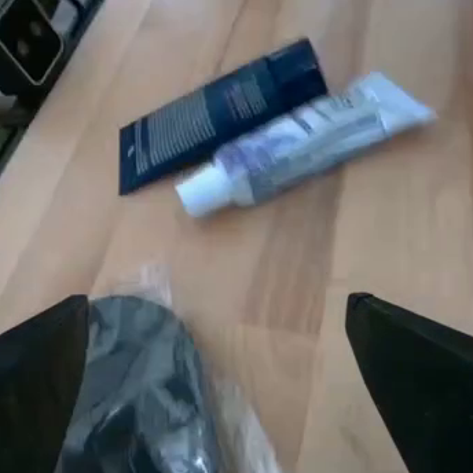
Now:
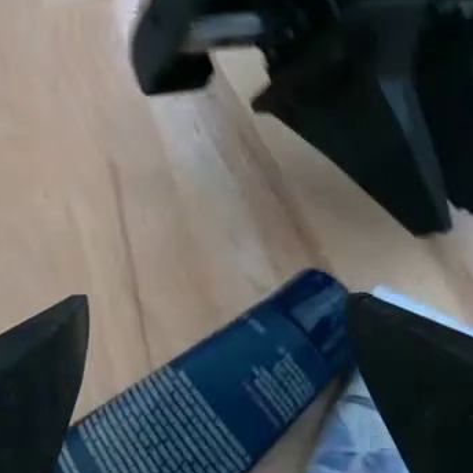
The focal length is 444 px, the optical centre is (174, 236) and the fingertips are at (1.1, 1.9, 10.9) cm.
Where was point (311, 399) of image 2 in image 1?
[262, 113]
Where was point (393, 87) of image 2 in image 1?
out of view
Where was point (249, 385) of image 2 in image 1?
[228, 95]
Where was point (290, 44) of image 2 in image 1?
out of view
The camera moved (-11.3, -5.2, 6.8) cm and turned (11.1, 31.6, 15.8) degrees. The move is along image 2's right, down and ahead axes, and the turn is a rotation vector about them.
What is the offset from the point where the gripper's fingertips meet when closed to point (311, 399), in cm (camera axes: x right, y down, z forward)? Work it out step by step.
Same point in image 1: (262, 113)
Lens distortion: small
With the camera's turn undone = (262, 113) rotated by (-11.1, -31.6, -15.8) degrees = (-14, 214)
Disparity in x = -14 − 311 = -325 px
Pixels from centre = -14 − 174 = -188 px
Depth = (focal length × move right − pixels from centre × move ahead) / disparity = (444 × (-11.3) − (-188) × 6.8) / (-325) = (-5017.2 − (-1278.4)) / (-325) = -3738.8 / (-325) = 11.5 cm
Right of the camera = (x − centre x) × depth / focal length = (311 − 174) × 11.5 / 444 = 3.5 cm
Down from the camera = (y − centre y) × depth / focal length = (399 − 236) × 11.5 / 444 = 4.2 cm
Offset = (right, down, depth) − fingertips = (3.5, 4.2, 11.5) − (1.1, 1.9, 10.9) = (2.4, 2.3, 0.6) cm
Between the fingers? no
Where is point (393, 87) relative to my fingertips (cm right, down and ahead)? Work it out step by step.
Same point in image 1: out of view, so can't triangulate
Estimated depth ≈ 13.2 cm
Right of the camera = (x − centre x) × depth / focal length = (393 − 174) × 13.2 / 444 = 6.5 cm
Down from the camera = (y − centre y) × depth / focal length = (87 − 236) × 13.2 / 444 = -4.4 cm
Offset = (right, down, depth) − fingertips = (6.5, -4.4, 13.2) − (1.1, 1.9, 10.9) = (5.4, -6.3, 2.3) cm
Between the fingers? no
